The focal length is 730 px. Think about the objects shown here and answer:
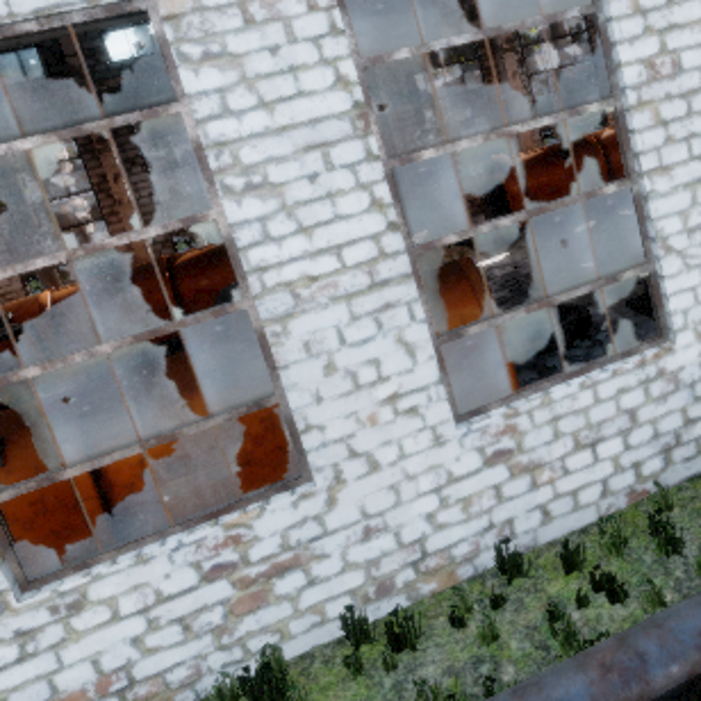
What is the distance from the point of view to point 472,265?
1149cm

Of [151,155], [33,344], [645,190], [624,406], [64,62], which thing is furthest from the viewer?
[151,155]

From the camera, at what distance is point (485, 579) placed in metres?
8.76

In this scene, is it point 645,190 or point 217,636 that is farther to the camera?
point 217,636

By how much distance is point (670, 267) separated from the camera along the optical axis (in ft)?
26.6

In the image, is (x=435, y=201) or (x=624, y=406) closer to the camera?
(x=624, y=406)

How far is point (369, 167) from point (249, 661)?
5402 millimetres

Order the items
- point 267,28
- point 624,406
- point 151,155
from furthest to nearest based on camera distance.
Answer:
point 151,155 → point 624,406 → point 267,28

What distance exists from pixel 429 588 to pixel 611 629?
2184 mm

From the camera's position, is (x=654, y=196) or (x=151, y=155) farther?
(x=151, y=155)

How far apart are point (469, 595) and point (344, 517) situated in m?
1.70

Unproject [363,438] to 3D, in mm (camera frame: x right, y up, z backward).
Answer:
(211, -874, -8193)

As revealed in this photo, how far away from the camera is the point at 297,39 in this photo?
6.88 meters

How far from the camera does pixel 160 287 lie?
2118 centimetres

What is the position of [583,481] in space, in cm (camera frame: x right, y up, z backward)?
(285, -154, -876)

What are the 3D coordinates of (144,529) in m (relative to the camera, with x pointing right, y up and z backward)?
(-2.65, -2.30, -11.26)

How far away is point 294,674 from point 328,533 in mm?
1455

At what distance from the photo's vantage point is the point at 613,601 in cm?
765

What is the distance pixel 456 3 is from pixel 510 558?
2034 cm

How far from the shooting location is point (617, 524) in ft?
26.9

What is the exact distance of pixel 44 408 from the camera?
1133 centimetres

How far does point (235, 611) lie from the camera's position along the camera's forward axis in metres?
8.56

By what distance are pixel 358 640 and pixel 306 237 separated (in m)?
4.35
